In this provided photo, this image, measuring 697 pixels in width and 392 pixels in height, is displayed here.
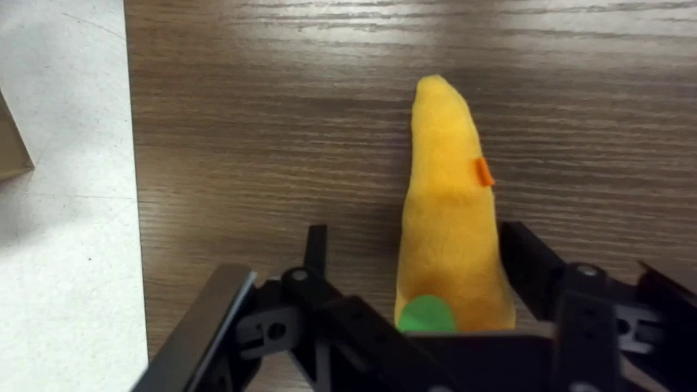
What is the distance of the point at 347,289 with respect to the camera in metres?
0.182

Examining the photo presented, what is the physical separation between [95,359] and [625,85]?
1.292m

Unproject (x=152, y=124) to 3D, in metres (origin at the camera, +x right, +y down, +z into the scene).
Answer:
(-0.087, -0.032, 0.177)

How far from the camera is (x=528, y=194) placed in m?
0.164

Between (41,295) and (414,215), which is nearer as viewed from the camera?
(414,215)

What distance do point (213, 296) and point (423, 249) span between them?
7.1cm

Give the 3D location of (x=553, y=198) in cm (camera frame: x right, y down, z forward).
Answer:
(8.3, 0.1, 16.3)

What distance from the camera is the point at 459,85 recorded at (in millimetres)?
159

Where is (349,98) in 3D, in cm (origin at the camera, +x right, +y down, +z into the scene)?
(0.0, -4.1, 16.5)

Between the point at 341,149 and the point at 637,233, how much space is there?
12.5cm

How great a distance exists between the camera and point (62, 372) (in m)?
1.085

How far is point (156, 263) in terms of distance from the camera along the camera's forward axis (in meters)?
0.190

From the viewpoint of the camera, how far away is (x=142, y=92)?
17.5 centimetres

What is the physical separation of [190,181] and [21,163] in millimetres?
1049

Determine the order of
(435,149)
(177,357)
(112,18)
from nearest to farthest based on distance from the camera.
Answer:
(177,357), (435,149), (112,18)

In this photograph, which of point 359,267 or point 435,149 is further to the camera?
point 359,267

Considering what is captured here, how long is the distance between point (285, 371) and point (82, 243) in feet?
3.372

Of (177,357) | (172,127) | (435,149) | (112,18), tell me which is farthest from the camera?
(112,18)

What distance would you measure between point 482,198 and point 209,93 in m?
0.120

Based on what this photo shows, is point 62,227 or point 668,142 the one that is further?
point 62,227

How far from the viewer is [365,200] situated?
0.567 feet

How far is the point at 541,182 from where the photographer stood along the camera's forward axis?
6.39 inches

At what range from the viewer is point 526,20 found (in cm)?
15.1
